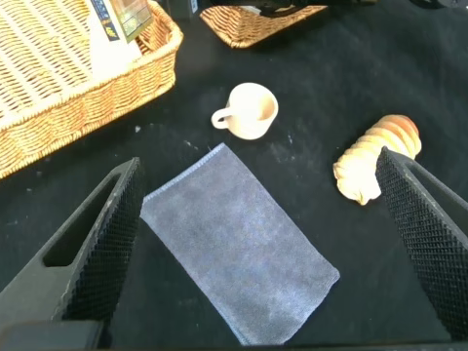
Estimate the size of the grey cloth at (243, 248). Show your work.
Actual size ≈ 17.9 cm
Endpoints: (183, 172), (302, 324)
Size in pixels = √((302 − 183)² + (324 − 172)²) = 193 px
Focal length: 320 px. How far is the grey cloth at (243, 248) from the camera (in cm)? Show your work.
Depth = focal length × actual size ÷ size in pixels = 320 × 17.9 ÷ 193 = 29.7 cm
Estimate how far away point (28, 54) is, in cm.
32.2
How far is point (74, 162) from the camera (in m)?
0.301
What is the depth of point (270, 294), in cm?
28.1
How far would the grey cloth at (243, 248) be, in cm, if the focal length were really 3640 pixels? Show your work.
Depth = focal length × actual size ÷ size in pixels = 3640 × 17.9 ÷ 193 = 337.6 cm
